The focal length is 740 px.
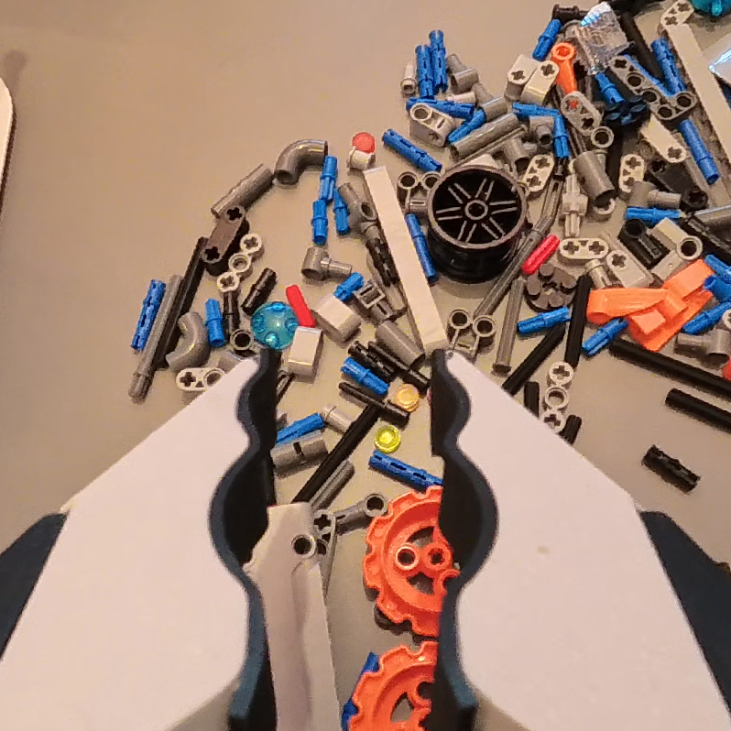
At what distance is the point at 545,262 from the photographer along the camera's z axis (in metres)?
0.240

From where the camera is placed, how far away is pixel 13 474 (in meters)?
0.222

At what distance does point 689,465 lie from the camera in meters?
0.214

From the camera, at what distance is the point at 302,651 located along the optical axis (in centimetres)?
18.3

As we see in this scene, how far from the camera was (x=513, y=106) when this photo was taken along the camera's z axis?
264 mm

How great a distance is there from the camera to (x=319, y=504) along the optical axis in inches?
8.25

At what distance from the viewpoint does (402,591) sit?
190mm
